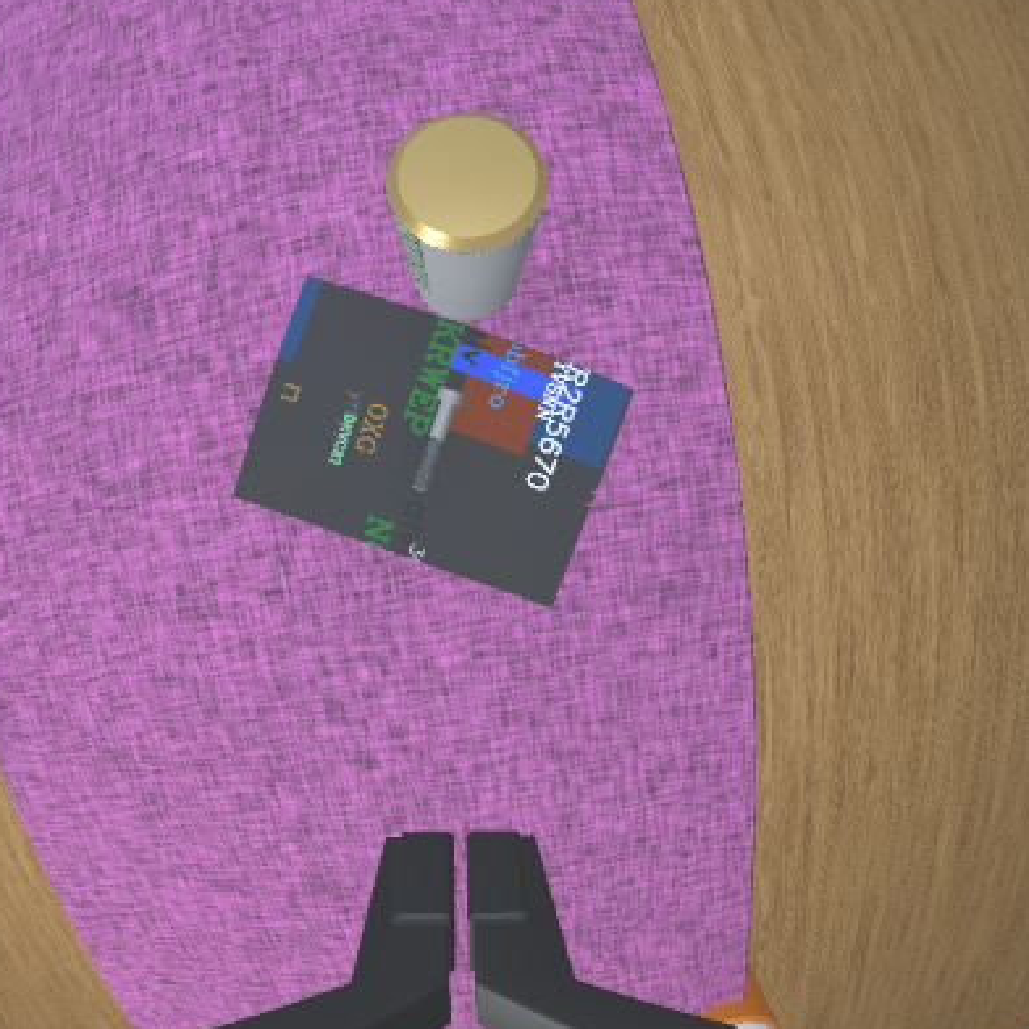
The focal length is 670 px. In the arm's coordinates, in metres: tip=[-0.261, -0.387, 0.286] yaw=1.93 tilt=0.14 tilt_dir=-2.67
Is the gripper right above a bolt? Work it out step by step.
Bolt: pixel (439, 434)
Spot straight below the gripper: (464, 556)
Offset right in the image ~ -0.011 m
Offset up in the image ~ 0.062 m
Image right, in the arm's axes = (cos(yaw), sin(yaw)) = (cos(1.93), sin(1.93)) = (-0.352, 0.936)
Image up, in the arm's axes = (-sin(yaw), cos(yaw)) = (-0.936, -0.352)
Move = offset right * image right + offset up * image up = -0.011 * (-0.352, 0.936) + 0.062 * (-0.936, -0.352) = (-0.054, -0.032) m
Target = tip + move = (-0.261, -0.387) + (-0.054, -0.032) = (-0.315, -0.419) m
Length of the move = sqrt((-0.054)**2 + (-0.032)**2) = 0.063 m
Lined up (within 0.02 m)? 0.063 >= 0.02, so no
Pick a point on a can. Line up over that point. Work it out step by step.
Can: pixel (465, 211)
Spot straight below the gripper: (464, 556)
Offset right in the image ~ 0.002 m
Offset up in the image ~ 0.133 m
Image right, in the arm's axes = (cos(yaw), sin(yaw)) = (cos(1.93), sin(1.93)) = (-0.352, 0.936)
Image up, in the arm's axes = (-sin(yaw), cos(yaw)) = (-0.936, -0.352)
Move = offset right * image right + offset up * image up = 0.002 * (-0.352, 0.936) + 0.133 * (-0.936, -0.352) = (-0.125, -0.045) m
Target = tip + move = (-0.261, -0.387) + (-0.125, -0.045) = (-0.386, -0.432) m
Length of the move = sqrt((-0.125)**2 + (-0.045)**2) = 0.133 m
Already lined up (within 0.02 m)? 0.133 >= 0.02, so no
